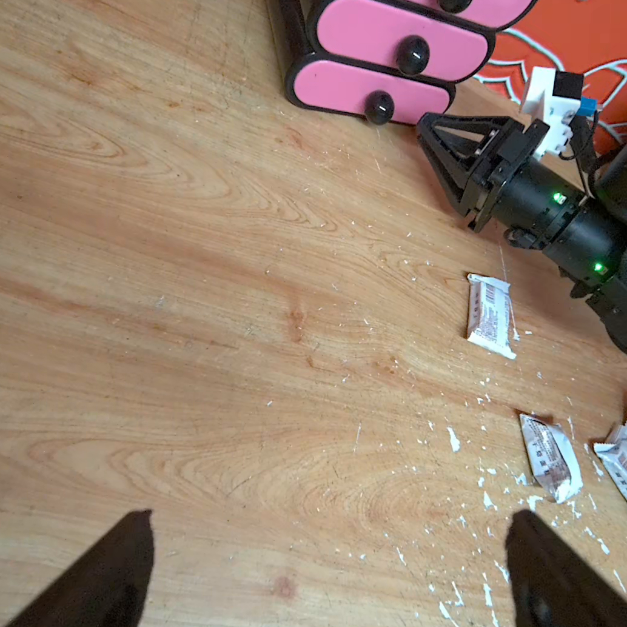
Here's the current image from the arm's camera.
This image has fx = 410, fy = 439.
If the robot picked up the white packet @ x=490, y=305, it would carry it to the pink drawer @ x=361, y=28 by moving it to the left in the frame.
The answer for where the white packet is vertically in the image relative to the pink drawer @ x=361, y=28 is down.
